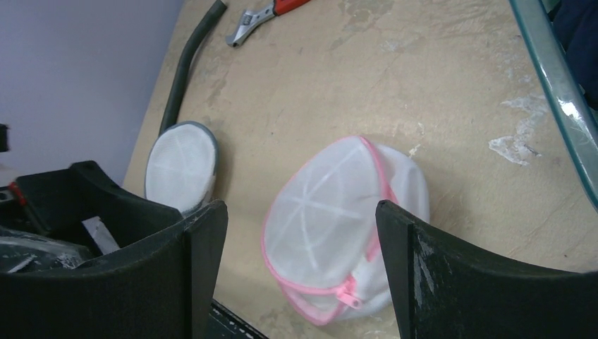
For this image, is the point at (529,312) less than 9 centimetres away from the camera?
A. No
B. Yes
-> B
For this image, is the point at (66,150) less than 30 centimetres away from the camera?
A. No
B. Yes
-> A
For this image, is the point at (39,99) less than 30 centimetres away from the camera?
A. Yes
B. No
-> B
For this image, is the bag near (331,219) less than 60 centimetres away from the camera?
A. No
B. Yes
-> B
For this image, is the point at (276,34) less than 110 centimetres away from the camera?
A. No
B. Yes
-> B
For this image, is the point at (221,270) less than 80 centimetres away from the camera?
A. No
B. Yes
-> B
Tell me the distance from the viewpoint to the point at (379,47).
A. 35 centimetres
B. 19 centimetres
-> A
